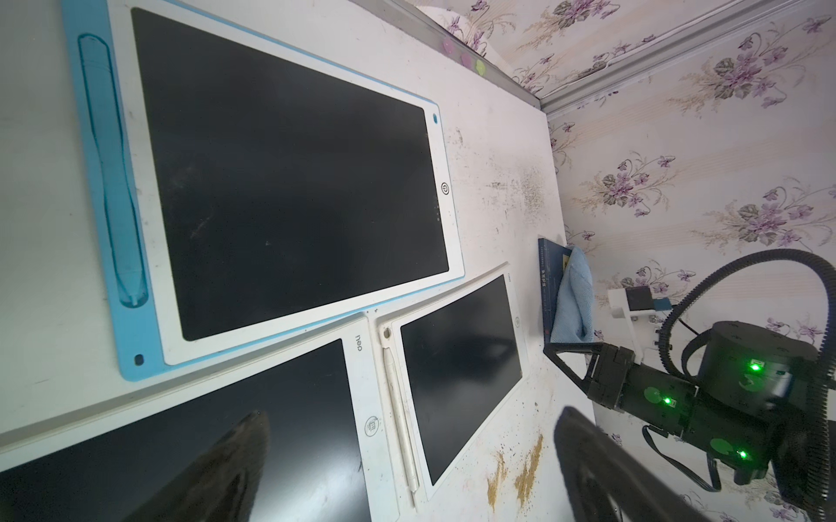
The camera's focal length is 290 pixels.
forward TCP travel left to the blue-framed tablet at (268, 175) - 5.3 in
the blue-framed tablet at (268, 175) L/R of the gripper - left
Fingers up or down in cam image for the blue-framed tablet at (268, 175) - up
